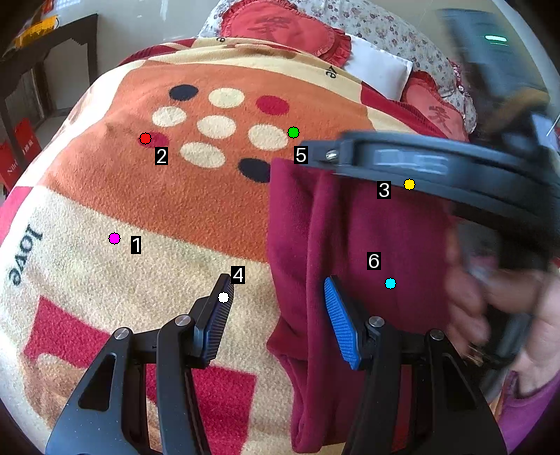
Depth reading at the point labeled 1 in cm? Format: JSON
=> {"answer_cm": 12.3}
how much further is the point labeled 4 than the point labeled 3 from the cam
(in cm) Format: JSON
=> {"answer_cm": 3.2}
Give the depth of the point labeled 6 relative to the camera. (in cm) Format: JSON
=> {"answer_cm": 13.9}
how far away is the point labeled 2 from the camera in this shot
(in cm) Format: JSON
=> {"answer_cm": 16.5}
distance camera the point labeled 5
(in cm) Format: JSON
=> {"answer_cm": 20.2}
